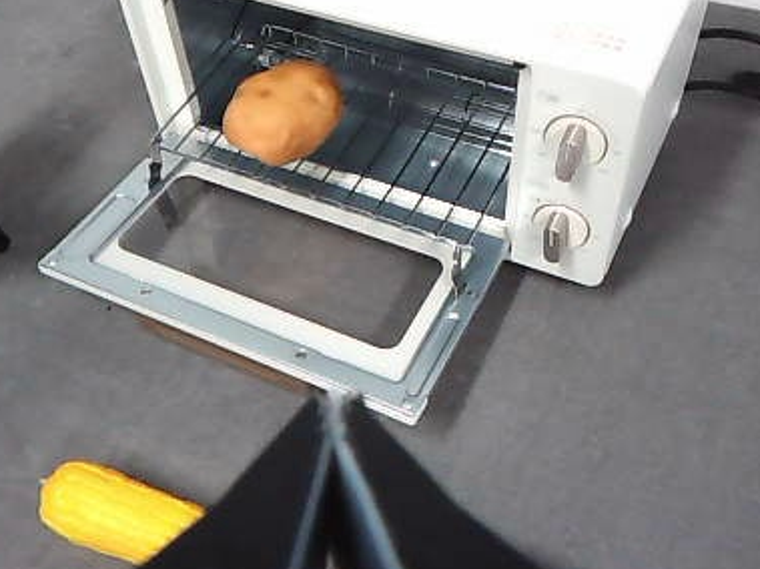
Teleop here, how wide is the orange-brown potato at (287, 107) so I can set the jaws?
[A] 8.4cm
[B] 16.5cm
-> [A]
